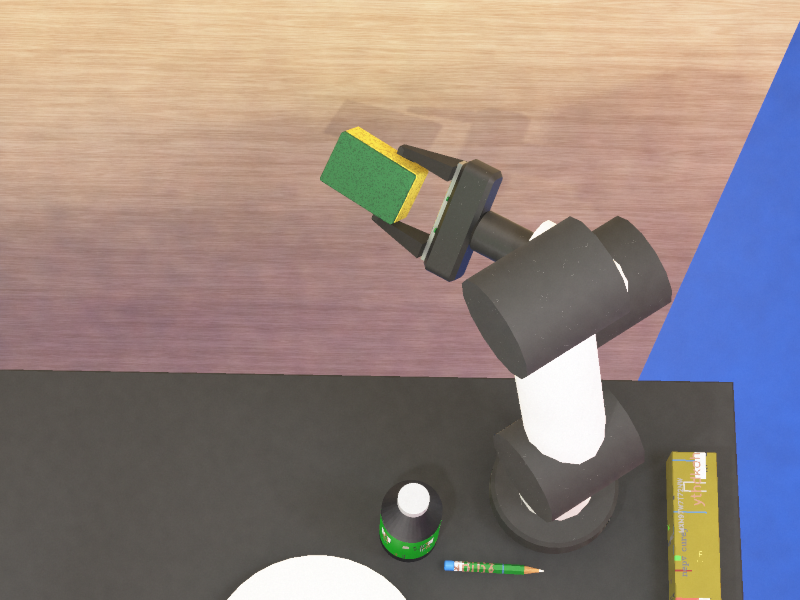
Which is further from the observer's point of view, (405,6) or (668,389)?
(668,389)

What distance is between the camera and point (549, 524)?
2.112m

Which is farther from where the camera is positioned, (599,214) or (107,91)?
(599,214)

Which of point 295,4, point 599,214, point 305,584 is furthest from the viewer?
point 599,214

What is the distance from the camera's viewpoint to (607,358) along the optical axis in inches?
114.09

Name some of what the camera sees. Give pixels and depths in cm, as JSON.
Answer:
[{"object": "pencil", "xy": [489, 567], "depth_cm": 212.1}, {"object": "sponge", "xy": [373, 175], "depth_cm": 205.2}]

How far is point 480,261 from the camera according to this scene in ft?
8.379

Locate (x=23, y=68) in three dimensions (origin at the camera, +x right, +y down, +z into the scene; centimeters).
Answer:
(-36.5, -22.4, 207.0)

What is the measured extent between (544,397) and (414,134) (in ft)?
1.448

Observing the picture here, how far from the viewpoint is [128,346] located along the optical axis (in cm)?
286.6

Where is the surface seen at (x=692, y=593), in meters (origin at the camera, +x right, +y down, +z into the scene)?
(0.286, 0.287, 2.085)

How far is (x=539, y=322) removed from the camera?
5.750 ft

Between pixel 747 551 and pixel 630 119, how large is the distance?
102.8 cm

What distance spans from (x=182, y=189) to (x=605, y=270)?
721 mm

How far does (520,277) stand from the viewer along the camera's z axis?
176.0cm

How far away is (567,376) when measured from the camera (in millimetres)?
1838

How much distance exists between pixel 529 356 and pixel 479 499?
42.5cm

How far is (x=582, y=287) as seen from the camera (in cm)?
176.1
